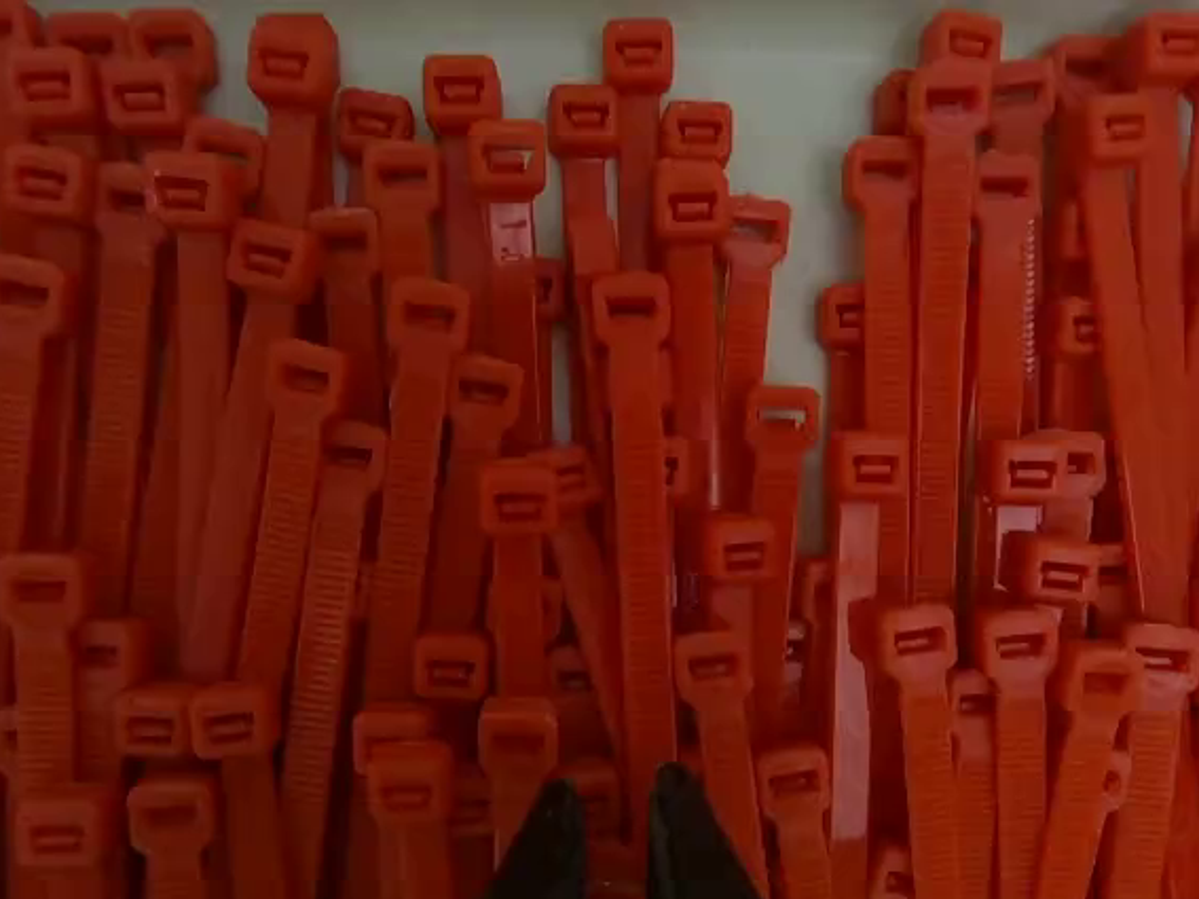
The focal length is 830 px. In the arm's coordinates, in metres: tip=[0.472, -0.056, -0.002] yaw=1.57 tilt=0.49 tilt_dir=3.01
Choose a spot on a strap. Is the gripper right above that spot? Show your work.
Strap: pixel (639, 43)
Spot straight below the gripper: (612, 796)
Error right in the image ≈ 0.004 m
Error up in the image ≈ 0.096 m
Image right, in the arm's axes = (cos(yaw), sin(yaw)) = (cos(1.57), sin(1.57)) = (0.001, 1.000)
Image up, in the arm's axes = (-sin(yaw), cos(yaw)) = (-1.000, 0.001)
Move = error right × image right + error up × image up = 0.004 × (0.001, 1.000) + 0.096 × (-1.000, 0.001) = (-0.096, 0.004) m
Goal = tip + move = (0.472, -0.056) + (-0.096, 0.004) = (0.376, -0.052) m
Length of the move = √((-0.096)² + 0.004²) = 0.096 m
Lined up (within 0.02 m)? 0.096 ≥ 0.02, so no
